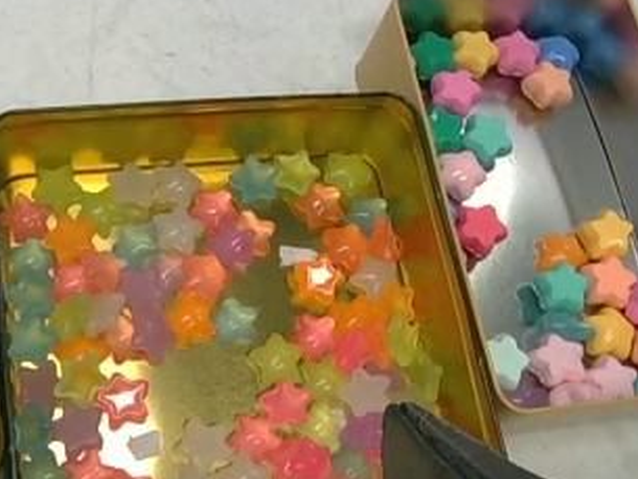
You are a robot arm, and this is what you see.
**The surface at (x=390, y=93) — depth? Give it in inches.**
Approximately 13.5 inches.

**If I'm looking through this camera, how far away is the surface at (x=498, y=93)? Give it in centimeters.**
Roughly 42.3 centimeters.

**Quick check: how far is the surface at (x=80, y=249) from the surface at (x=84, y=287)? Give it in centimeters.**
1.6 centimeters or so.

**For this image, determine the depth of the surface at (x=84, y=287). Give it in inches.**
I'd say 12.5 inches.

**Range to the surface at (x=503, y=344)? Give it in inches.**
Maybe 13.9 inches.

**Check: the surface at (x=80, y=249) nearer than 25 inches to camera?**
yes

